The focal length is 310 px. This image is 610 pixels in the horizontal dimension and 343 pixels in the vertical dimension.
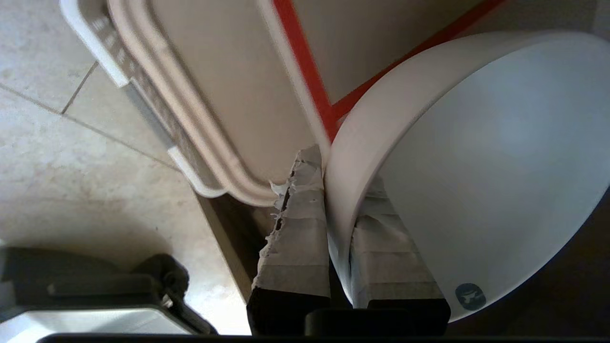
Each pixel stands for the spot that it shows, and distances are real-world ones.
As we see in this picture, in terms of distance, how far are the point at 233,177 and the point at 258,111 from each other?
0.059 m

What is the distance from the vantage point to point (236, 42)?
9.12 inches

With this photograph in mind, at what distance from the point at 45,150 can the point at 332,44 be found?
58.0 cm

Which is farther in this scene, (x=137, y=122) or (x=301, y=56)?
(x=137, y=122)

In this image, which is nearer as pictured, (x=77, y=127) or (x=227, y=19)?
(x=227, y=19)

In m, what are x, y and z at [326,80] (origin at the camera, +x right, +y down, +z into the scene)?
(0.011, -0.050, 0.162)

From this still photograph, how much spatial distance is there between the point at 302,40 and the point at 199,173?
272 millimetres

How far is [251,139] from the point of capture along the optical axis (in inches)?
10.24

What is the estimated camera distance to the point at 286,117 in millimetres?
267

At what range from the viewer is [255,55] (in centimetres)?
24.0

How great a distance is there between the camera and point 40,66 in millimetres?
473

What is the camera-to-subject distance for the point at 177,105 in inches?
9.03

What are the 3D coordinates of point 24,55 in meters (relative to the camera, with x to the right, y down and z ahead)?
(-0.419, -0.182, 0.459)

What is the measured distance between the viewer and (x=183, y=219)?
69.5 cm

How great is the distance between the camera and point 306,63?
0.151 m

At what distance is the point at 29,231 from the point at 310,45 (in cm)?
66.2

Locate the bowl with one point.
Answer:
(476,166)
